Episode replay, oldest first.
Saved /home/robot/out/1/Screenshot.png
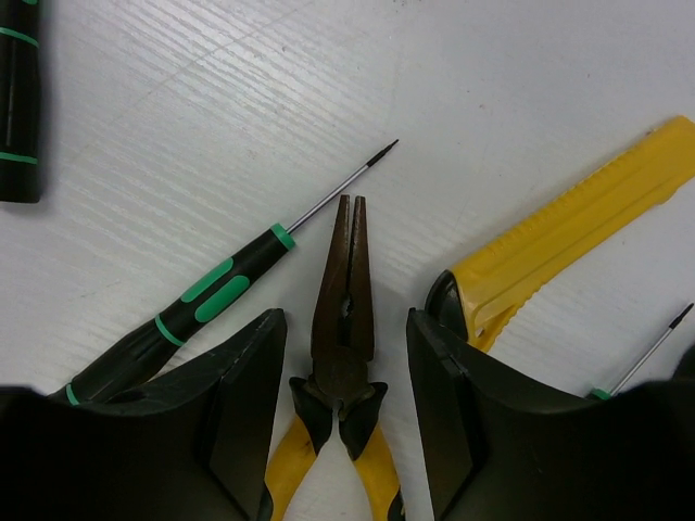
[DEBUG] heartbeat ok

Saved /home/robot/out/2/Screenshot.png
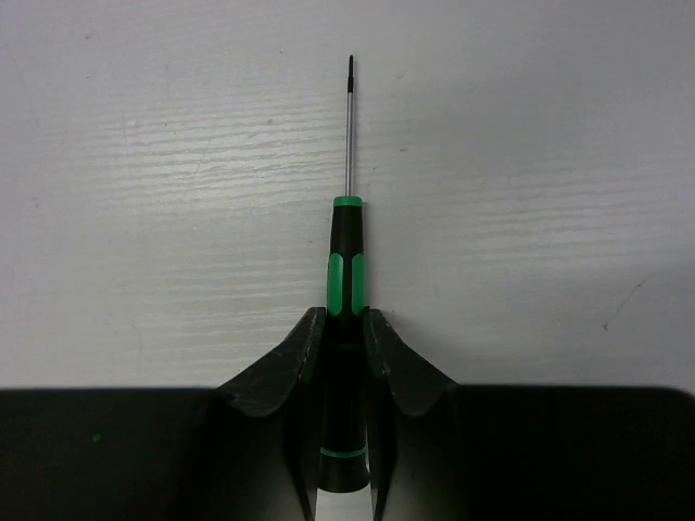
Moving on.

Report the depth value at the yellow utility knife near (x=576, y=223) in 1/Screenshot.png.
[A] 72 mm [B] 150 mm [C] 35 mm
B
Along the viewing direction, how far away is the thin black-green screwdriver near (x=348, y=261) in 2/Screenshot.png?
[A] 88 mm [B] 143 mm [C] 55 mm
B
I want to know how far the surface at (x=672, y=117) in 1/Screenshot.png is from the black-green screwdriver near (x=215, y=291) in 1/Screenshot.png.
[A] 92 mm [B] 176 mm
B
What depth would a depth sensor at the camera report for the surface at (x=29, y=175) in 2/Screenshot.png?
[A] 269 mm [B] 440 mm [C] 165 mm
C
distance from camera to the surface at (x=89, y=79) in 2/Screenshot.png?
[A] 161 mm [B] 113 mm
A
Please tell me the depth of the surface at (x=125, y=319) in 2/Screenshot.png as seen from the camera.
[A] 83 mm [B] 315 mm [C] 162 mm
C
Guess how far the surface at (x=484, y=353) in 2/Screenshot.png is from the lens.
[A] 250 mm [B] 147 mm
B
